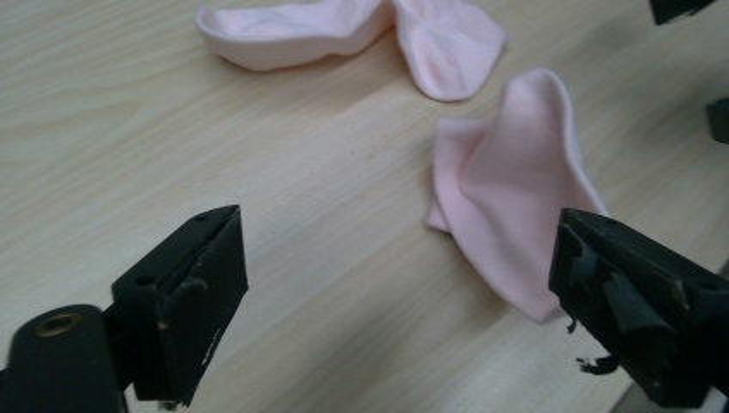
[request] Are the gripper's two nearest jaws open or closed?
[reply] Open, with a gap between them
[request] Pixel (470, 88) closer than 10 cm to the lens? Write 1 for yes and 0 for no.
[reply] 0
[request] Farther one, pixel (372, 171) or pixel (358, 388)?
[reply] Pixel (372, 171).
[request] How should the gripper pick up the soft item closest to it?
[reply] Pinch a raised fold and lift
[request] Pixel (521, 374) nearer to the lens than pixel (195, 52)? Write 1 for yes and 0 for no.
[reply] 1
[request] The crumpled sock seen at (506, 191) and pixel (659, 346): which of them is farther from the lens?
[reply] The crumpled sock seen at (506, 191).
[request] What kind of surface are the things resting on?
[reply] They are on a light surface with a wood-grain pattern.
